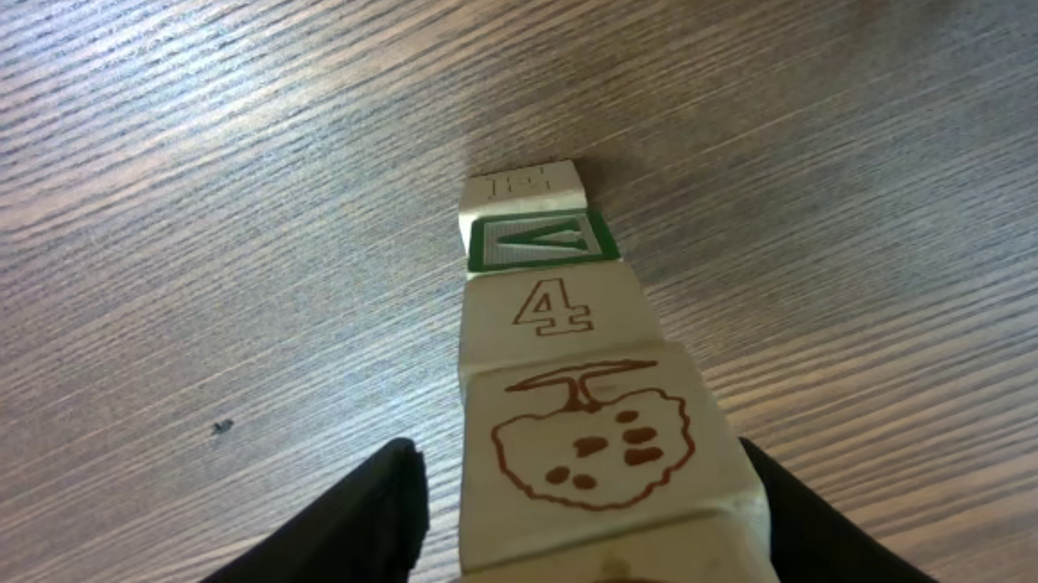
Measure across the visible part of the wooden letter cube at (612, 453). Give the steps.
True size ≈ 3.4 cm
Opposite edges: (465, 467), (736, 442)
Size in the image = √((736 - 465)² + (467 - 442)²) = 272 px
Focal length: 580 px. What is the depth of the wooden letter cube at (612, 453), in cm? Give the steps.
Distance from the camera = focal length × true size / size in the image = 580 × 3.4 / 272 = 7.2 cm
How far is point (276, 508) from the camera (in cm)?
20.5
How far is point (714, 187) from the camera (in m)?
0.170
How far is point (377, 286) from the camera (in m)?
0.173
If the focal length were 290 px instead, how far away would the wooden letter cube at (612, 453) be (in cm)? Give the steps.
Distance from the camera = focal length × true size / size in the image = 290 × 3.4 / 272 = 3.6 cm
